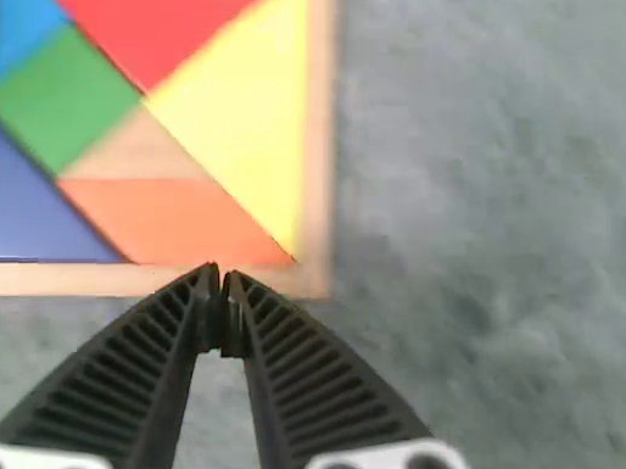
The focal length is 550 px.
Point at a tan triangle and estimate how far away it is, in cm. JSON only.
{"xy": [137, 150], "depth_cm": 16.9}
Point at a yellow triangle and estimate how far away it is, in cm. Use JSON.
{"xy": [232, 101], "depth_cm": 17.1}
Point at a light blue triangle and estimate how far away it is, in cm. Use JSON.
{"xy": [23, 16], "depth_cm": 17.4}
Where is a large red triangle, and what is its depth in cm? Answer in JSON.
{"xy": [150, 6], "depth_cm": 17.4}
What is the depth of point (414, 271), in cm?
17.5
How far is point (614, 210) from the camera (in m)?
0.18
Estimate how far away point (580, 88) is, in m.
0.19
